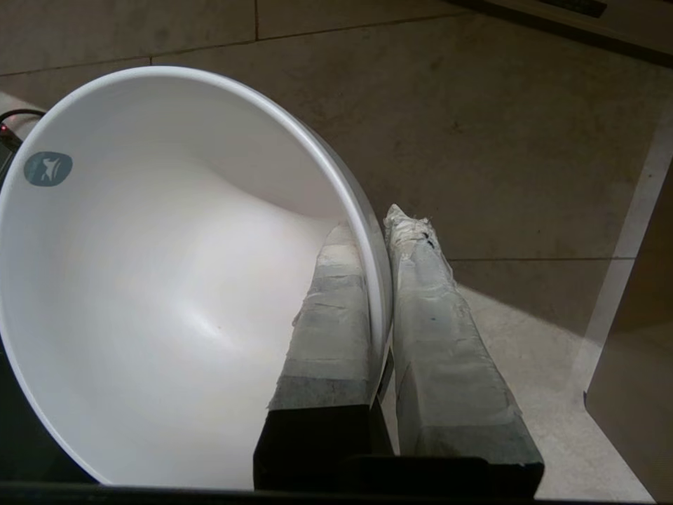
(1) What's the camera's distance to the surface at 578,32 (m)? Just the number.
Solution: 0.566
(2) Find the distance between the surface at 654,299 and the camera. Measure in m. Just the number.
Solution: 0.454
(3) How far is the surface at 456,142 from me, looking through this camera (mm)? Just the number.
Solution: 622
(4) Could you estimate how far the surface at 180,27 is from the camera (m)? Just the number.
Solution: 0.723
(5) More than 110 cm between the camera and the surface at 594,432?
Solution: no
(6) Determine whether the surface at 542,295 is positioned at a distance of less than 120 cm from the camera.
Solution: yes
